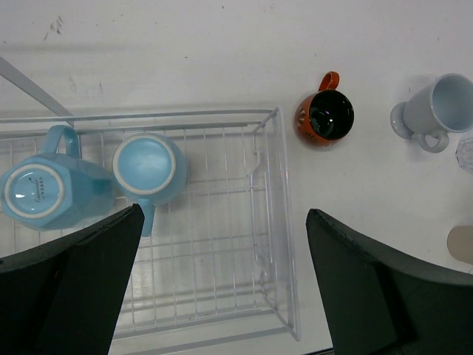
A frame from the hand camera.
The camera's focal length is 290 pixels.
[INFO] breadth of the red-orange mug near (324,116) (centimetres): 7.8
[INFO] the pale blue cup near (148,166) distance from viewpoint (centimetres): 27.3
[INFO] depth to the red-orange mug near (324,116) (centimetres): 45.5
